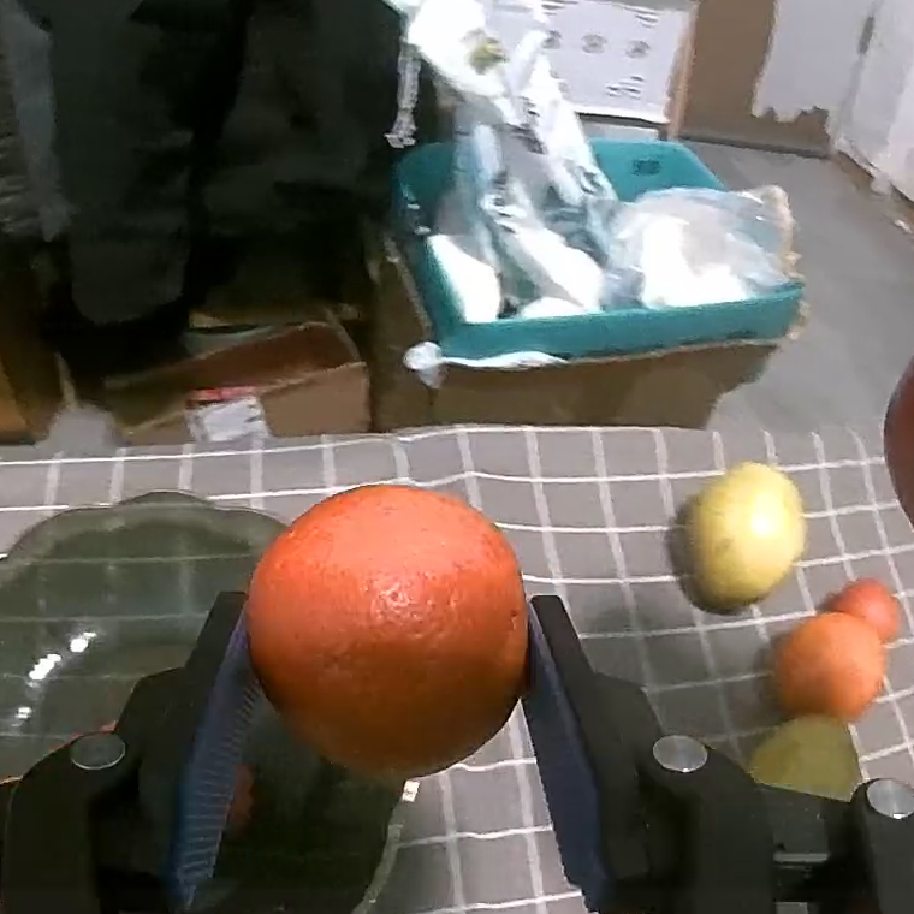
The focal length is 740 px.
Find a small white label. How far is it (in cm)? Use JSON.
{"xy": [224, 420], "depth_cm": 74.3}
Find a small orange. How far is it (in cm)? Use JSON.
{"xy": [832, 664], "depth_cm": 30.2}
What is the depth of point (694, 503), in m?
0.377
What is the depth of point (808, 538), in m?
0.407
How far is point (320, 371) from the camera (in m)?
0.770
